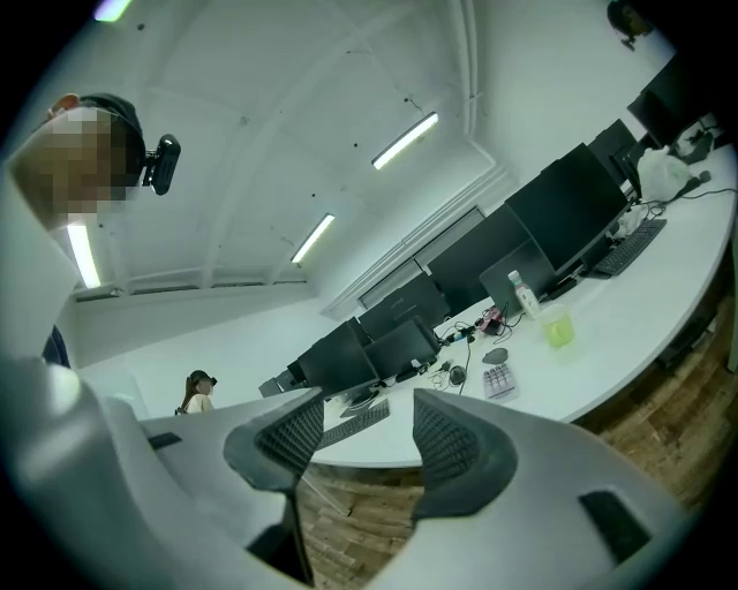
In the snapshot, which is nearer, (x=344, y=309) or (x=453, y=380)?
(x=453, y=380)

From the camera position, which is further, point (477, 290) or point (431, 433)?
point (477, 290)

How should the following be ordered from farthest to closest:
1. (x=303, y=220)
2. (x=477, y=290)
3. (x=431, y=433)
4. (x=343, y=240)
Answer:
1. (x=343, y=240)
2. (x=303, y=220)
3. (x=477, y=290)
4. (x=431, y=433)

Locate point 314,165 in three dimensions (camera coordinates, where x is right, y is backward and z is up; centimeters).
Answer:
(-82.2, -211.6, 203.2)

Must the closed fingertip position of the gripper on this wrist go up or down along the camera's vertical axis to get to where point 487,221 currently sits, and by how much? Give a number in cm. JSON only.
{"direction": "up", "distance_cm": 47.3}

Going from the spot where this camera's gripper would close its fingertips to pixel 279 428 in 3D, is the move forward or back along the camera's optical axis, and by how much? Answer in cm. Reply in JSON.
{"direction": "back", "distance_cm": 4.1}

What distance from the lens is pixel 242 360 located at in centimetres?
234.4

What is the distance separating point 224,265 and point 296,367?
2.514 m

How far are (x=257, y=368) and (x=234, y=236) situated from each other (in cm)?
217.0

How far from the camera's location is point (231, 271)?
2.833 metres

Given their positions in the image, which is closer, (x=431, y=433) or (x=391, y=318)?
(x=431, y=433)

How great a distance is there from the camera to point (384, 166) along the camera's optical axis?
8.838 feet

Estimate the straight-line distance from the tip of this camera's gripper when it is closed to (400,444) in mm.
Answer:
501

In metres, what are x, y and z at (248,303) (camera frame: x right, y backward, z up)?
(-2.347, -2.980, -0.009)

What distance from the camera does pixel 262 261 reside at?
317.2 cm

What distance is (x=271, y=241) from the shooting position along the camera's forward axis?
291.3 cm

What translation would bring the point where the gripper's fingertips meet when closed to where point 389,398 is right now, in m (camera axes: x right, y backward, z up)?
(0.098, -0.670, -0.403)

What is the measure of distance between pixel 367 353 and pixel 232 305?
3031 mm

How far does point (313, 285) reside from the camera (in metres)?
4.395

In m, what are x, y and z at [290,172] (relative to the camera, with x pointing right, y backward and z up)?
(-1.137, -2.013, 1.863)

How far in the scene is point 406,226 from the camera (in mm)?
3175

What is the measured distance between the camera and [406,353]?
3.019ft

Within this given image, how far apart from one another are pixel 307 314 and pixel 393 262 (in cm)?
224.1

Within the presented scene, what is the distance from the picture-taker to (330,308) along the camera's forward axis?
13.654 ft

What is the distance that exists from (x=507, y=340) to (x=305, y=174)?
9.922 feet

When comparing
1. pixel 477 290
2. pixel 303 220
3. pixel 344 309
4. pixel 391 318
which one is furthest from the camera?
pixel 344 309

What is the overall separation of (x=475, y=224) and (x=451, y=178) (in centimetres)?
106.1
